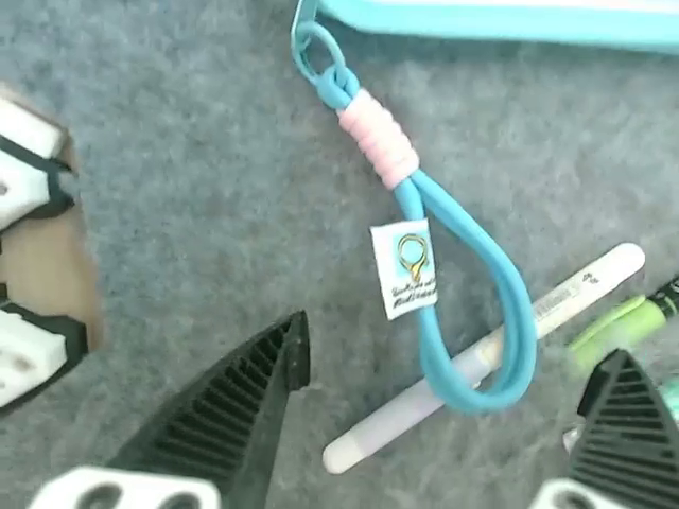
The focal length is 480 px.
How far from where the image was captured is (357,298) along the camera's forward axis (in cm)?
17.8

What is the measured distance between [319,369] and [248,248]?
0.05m

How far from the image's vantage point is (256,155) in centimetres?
16.4

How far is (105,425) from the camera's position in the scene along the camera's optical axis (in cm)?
17.5

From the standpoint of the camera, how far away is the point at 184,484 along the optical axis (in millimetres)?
75

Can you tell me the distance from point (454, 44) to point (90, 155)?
0.13 metres

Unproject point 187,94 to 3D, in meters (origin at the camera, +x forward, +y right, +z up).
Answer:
(0.159, -0.053, 0.053)

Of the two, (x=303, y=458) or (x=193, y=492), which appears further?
(x=303, y=458)

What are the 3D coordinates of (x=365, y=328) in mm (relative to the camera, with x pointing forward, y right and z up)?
(180, 6, -28)

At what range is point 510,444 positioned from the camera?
0.20 meters

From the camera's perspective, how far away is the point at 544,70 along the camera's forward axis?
17.2cm

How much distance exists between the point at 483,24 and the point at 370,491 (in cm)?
17.8

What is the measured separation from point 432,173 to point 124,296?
4.60 inches

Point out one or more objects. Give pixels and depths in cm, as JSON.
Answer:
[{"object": "blue loop strap", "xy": [467, 308], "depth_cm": 18.4}, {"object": "white pen", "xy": [477, 362], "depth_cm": 18.0}]

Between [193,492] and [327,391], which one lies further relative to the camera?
[327,391]

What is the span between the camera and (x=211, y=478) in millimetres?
80

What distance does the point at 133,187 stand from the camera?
161mm

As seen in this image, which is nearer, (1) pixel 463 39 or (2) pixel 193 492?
(2) pixel 193 492
